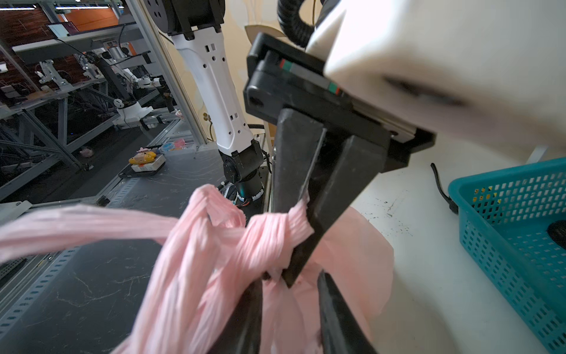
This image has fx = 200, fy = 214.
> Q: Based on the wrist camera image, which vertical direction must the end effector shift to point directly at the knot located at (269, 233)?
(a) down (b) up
b
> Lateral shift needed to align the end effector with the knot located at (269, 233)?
0.8 cm left
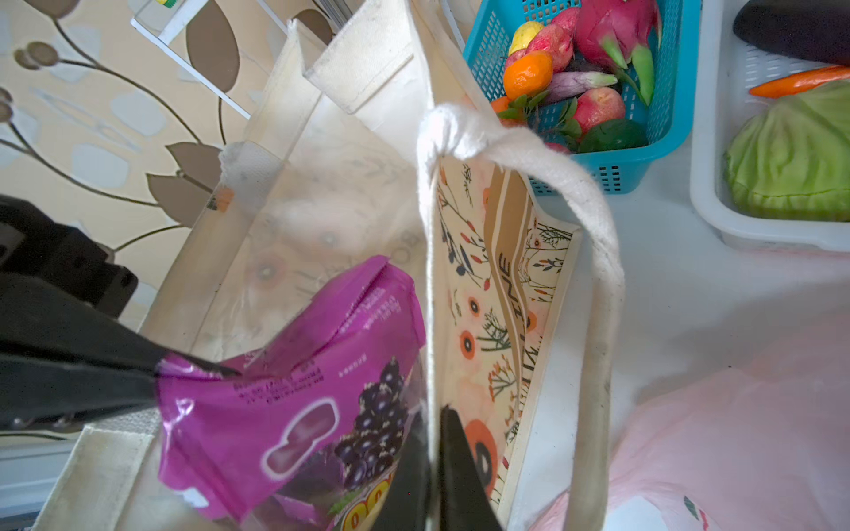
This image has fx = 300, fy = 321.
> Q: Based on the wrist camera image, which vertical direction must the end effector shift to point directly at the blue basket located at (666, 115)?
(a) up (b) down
a
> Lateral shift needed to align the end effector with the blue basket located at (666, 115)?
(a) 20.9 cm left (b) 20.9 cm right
b
